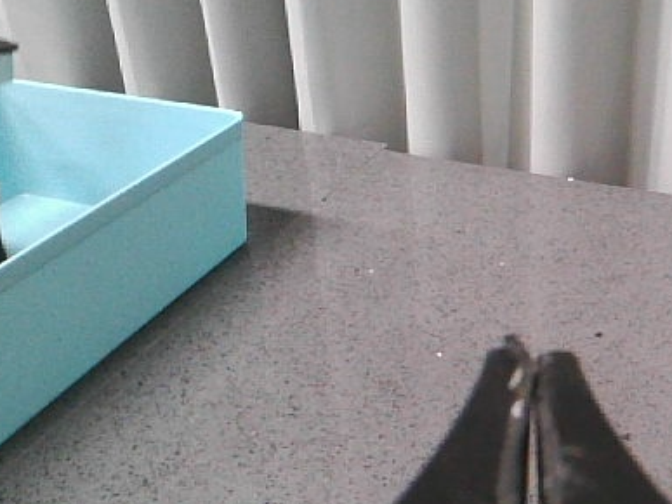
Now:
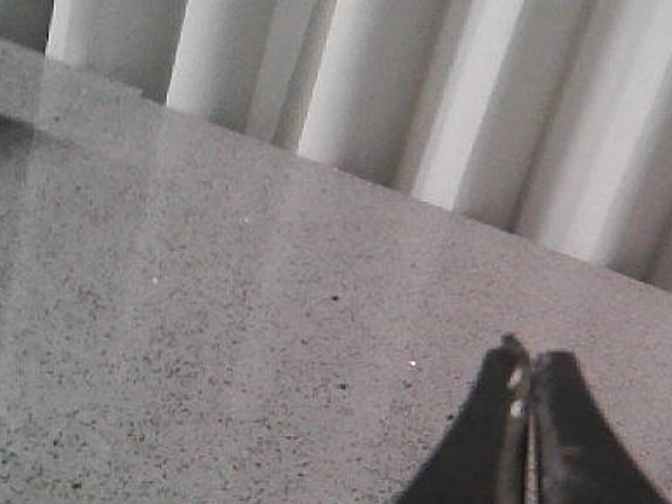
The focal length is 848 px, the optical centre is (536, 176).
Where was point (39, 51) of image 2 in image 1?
[294, 128]
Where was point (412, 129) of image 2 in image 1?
[634, 122]
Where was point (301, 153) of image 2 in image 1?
[535, 170]
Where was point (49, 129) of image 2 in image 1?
[321, 212]
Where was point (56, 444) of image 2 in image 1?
out of view
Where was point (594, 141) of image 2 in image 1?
out of view
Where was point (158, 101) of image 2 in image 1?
[402, 151]
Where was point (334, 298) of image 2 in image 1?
[598, 334]
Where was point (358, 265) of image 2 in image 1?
[613, 288]
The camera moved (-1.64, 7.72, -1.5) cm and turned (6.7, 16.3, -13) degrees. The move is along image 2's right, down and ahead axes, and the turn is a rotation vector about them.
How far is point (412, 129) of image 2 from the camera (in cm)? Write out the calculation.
Match in image 1: (634, 122)
Lens distortion: small
With the camera's turn undone = (634, 122) rotated by (-6.7, -16.3, 13) degrees = (391, 217)
Disparity in y = 217 - 129 = 88 px
Pixels from centre = 217 - 176 = 41 px
Depth = (focal length × move down - pixels from centre × move ahead) / disparity = (848 × 7.72 - 41 × (-1.5)) / 88 = (6546.56 - (-61.5)) / 88 = 6608.06 / 88 = 75.1 cm
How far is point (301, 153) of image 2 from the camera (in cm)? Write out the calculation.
Match in image 1: (535, 170)
Lens distortion: small
With the camera's turn undone = (535, 170) rotated by (-6.7, -16.3, 13) degrees = (278, 243)
Disparity in y = 243 - 153 = 90 px
Pixels from centre = 243 - 176 = 67 px
Depth = (focal length × move down - pixels from centre × move ahead) / disparity = (848 × 7.72 - 67 × (-1.5)) / 90 = (6546.56 - (-100.5)) / 90 = 6647.06 / 90 = 73.9 cm
